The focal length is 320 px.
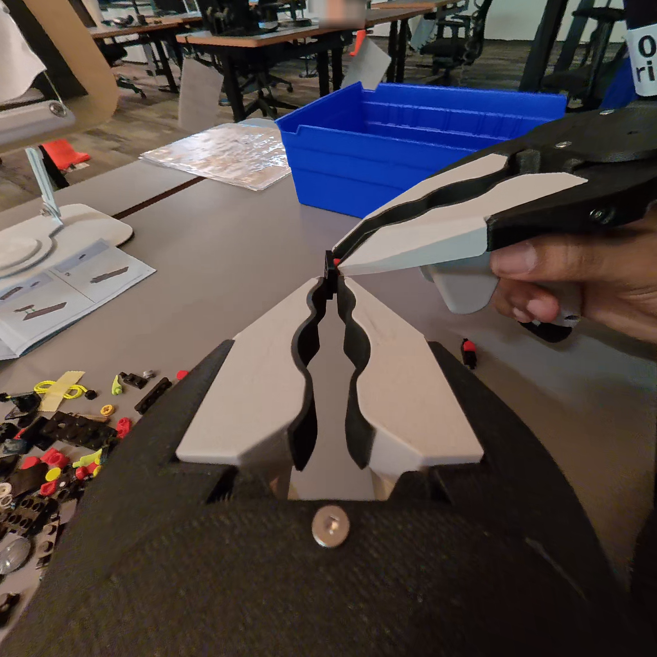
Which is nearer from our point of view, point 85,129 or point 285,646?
point 285,646

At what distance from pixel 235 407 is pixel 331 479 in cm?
14.4

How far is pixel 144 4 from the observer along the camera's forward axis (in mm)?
4364

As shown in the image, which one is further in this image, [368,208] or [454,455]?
[368,208]

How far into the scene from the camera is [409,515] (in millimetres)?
53

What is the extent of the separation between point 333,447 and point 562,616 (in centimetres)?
17.4

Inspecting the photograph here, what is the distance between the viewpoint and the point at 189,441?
0.069 m

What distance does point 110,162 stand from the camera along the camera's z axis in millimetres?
2456

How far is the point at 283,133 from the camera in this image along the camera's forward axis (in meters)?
0.350

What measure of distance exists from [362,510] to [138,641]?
33 mm

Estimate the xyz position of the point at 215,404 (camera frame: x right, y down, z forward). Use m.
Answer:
(-0.027, 0.018, 0.077)

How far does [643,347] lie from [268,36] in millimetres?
2413

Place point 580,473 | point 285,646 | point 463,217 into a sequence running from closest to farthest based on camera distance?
point 285,646
point 463,217
point 580,473

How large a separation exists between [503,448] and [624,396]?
22.8 centimetres

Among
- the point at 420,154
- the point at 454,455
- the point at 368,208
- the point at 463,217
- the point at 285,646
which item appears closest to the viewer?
the point at 285,646

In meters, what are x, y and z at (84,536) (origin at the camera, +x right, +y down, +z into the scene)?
(-0.040, 0.034, 0.055)

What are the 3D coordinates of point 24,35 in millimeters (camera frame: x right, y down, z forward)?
(-258, -250, 261)

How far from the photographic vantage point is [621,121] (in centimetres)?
13.3

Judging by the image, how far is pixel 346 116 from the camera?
450mm

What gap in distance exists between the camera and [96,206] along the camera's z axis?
17.83 inches

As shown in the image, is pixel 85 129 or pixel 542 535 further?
pixel 85 129

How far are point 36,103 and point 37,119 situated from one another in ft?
0.082

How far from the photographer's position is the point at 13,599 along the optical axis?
6.69 inches
